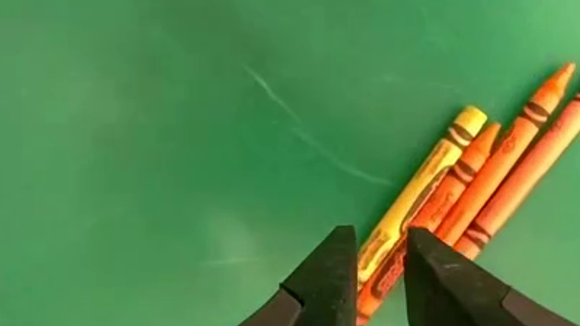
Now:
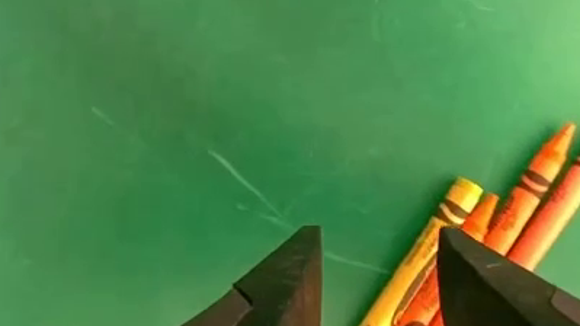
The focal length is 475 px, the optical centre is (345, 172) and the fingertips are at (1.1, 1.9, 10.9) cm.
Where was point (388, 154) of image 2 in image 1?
[405, 84]
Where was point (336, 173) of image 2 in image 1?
[358, 97]
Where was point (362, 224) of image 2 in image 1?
[378, 143]
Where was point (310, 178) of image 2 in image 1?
[335, 100]
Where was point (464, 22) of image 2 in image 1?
out of view
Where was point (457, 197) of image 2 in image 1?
[464, 121]
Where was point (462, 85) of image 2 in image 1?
[474, 24]
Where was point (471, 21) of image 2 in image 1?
out of view
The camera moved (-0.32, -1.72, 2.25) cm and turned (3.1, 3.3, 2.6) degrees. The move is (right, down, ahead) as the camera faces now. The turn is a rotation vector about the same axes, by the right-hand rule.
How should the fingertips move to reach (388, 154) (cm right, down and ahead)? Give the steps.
Same point in image 1: (405, 84)
Lens distortion: small
Without the rotation = (405, 84) rotated by (-3.1, -3.3, -2.6) degrees = (374, 109)
Disparity in y = 109 - 154 = -45 px
Pixels from centre = 109 - 172 = -63 px
Depth = (focal length * move down - pixels from centre * move ahead) / disparity = (475 * (-1.72) - (-63) * 2.25) / (-45) = (-817 - (-141.75)) / (-45) = -675.25 / (-45) = 15.0 cm
Right of the camera = (x - centre x) * depth / focal length = (388 - 345) * 15.0 / 475 = 1.4 cm
Down from the camera = (y - centre y) * depth / focal length = (154 - 172) * 15.0 / 475 = -0.6 cm
Offset = (right, down, depth) - fingertips = (1.4, -0.6, 15.0) - (1.1, 1.9, 10.9) = (0.3, -2.5, 4.1) cm
Would the fingertips close on that exact spot? no
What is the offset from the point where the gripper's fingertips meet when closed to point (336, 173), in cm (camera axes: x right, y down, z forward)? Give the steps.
Same point in image 1: (358, 97)
Lens distortion: small
Without the rotation = (358, 97) rotated by (-3.1, -3.3, -2.6) degrees = (328, 123)
Disparity in y = 123 - 173 = -50 px
Pixels from centre = 123 - 172 = -49 px
Depth = (focal length * move down - pixels from centre * move ahead) / disparity = (475 * (-1.72) - (-49) * 2.25) / (-50) = (-817 - (-110.25)) / (-50) = -706.75 / (-50) = 14.1 cm
Right of the camera = (x - centre x) * depth / focal length = (336 - 345) * 14.1 / 475 = -0.3 cm
Down from the camera = (y - centre y) * depth / focal length = (173 - 172) * 14.1 / 475 = 0.0 cm
Offset = (right, down, depth) - fingertips = (-0.3, 0.0, 14.1) - (1.1, 1.9, 10.9) = (-1.4, -1.9, 3.2) cm
Would the fingertips close on that exact spot? no
